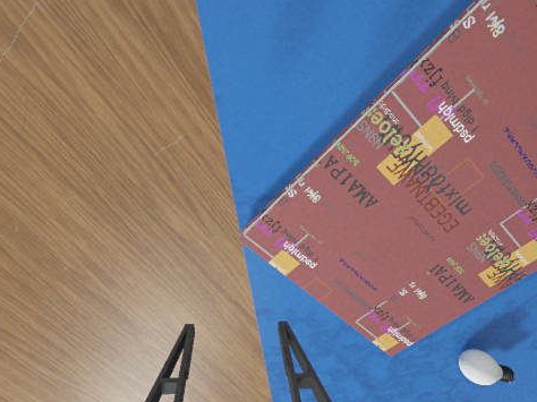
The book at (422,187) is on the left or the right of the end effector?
right
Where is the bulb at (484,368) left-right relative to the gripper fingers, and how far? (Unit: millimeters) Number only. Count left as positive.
-177
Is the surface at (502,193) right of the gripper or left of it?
right
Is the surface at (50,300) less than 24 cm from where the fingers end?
Yes
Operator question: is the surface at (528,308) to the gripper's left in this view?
No
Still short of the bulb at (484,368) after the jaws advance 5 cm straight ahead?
No
